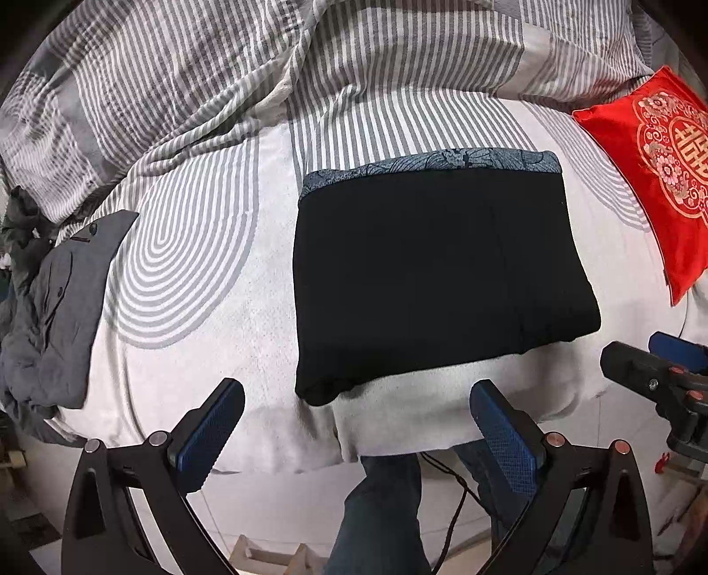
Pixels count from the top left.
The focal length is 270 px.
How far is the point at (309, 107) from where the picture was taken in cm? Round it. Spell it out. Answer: Thirty-seven centimetres
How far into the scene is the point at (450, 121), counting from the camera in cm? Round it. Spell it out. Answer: Thirty-three centimetres
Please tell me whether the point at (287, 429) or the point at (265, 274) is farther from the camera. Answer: The point at (265, 274)
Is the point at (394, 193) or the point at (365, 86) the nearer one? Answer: The point at (394, 193)
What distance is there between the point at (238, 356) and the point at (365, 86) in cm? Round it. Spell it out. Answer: Forty-three centimetres
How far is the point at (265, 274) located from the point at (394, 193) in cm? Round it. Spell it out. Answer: Seventeen centimetres
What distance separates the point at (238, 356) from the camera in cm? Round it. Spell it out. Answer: Twenty-seven centimetres
